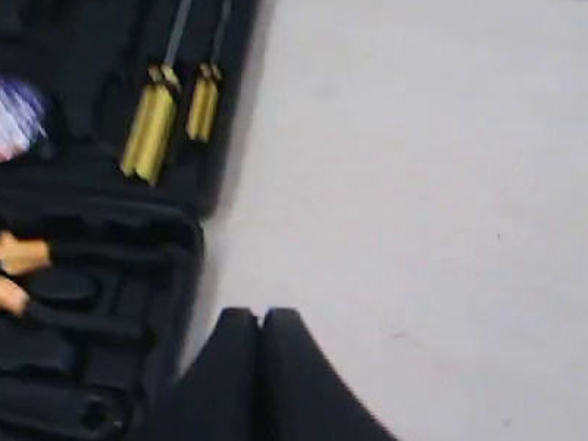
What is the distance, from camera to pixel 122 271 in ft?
1.246

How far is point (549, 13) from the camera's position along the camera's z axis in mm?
490

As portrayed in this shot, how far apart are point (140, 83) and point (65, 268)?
0.124 m

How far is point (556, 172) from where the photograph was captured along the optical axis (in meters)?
0.433

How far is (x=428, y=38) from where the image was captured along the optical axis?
0.482 meters

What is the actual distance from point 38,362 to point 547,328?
256 millimetres

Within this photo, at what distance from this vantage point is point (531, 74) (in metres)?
0.467

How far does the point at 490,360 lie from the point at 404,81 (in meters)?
0.182

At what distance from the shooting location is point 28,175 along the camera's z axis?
0.401m

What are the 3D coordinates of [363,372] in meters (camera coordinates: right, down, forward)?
(0.035, 0.077, 0.377)

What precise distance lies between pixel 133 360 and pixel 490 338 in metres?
0.181

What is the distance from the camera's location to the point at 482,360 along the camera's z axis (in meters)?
0.380

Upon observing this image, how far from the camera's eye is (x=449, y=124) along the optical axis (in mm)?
450

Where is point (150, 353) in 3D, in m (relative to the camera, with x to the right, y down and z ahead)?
(-0.071, 0.065, 0.357)

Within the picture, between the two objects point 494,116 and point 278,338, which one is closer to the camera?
point 278,338

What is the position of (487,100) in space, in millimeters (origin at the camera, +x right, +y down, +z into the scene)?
(119, -75, 458)

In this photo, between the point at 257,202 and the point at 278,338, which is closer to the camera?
the point at 278,338

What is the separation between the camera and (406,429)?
36.2 centimetres

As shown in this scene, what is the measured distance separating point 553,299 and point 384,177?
111 mm

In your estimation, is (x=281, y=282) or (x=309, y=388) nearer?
(x=309, y=388)

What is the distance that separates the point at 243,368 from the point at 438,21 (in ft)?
1.425
